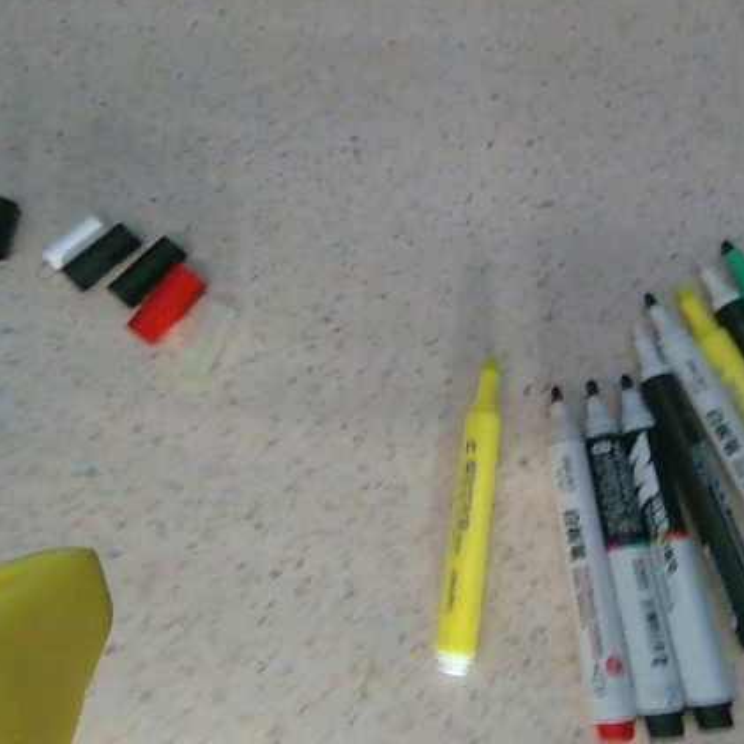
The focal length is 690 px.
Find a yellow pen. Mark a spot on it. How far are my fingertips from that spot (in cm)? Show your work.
Where the fingertips would meet: at (451, 584), depth ≈ 9.3 cm
Yellow pen: at (469, 513), depth ≈ 27.0 cm
Ahead = object depth - fingertip depth = 27.0 - 9.3 = 17.7 cm
Right of the fingertips ≈ 1.0 cm
Down from the fingertips ≈ 3.8 cm
Total distance = sqrt(ahead^2 + right^2 + down^2) = sqrt(17.7^2 + 1.0^2 + 3.8^2) = 18.1 cm
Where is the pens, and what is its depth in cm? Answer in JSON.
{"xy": [716, 497], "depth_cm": 26.3}
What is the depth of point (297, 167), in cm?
36.2
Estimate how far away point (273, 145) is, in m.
0.369
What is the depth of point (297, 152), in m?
0.366
